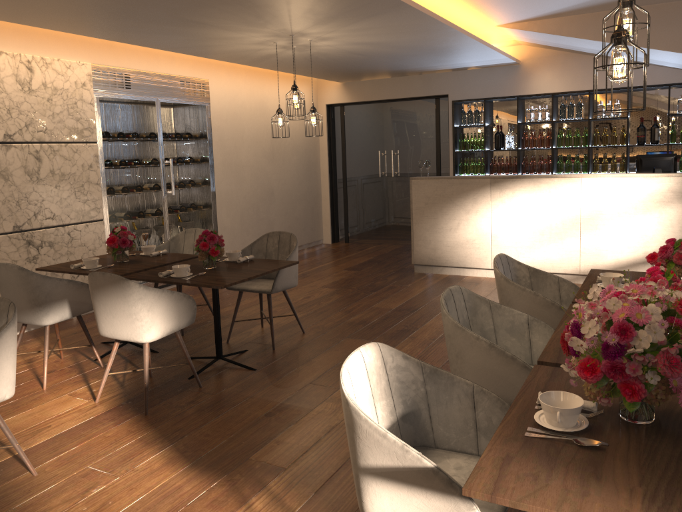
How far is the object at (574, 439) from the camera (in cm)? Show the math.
Endpoints: (527, 430), (607, 446)
Physical size ≈ 22.5 cm
Size in the image = √((607 − 527)² + (446 − 430)²) = 82 px
Focal length ≈ 590 px
Depth = focal length × physical size ÷ size in the image = 590 × 22.5 ÷ 82 = 161.9 cm
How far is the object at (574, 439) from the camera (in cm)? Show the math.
Endpoints: (524, 434), (607, 445)
Physical size ≈ 22.7 cm
Size in the image = √((607 − 524)² + (445 − 434)²) = 84 px
Depth = focal length × physical size ÷ size in the image = 590 × 22.7 ÷ 84 = 159.4 cm
